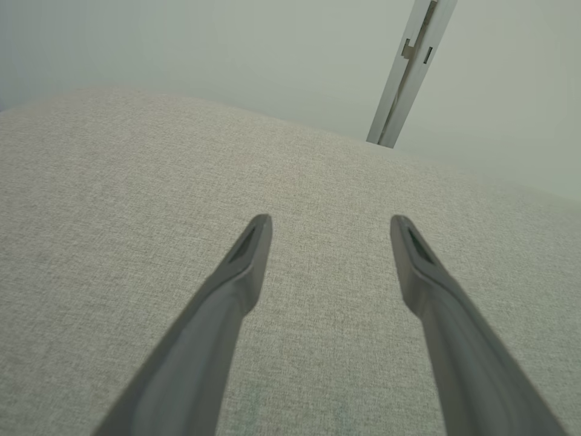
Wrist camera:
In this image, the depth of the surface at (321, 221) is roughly 26.2 cm.
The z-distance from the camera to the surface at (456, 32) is 57.2 cm.
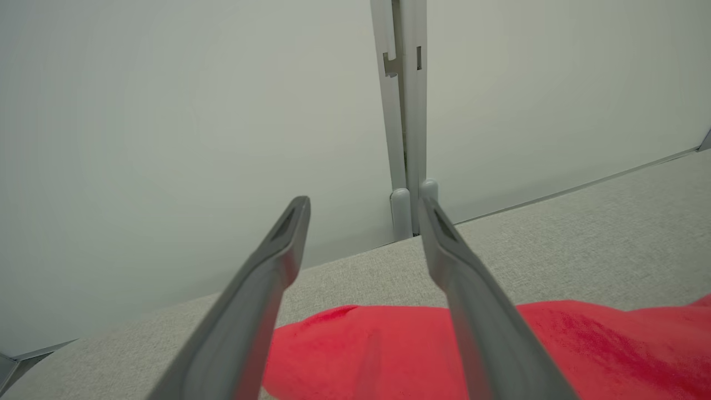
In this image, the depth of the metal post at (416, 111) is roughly 47.1 cm.
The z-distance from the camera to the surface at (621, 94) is 53.2 cm.
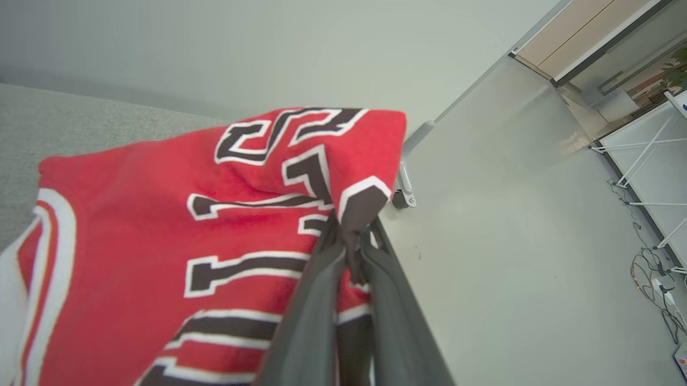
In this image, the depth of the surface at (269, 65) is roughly 52.4 cm.
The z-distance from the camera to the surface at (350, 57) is 54.7 cm.
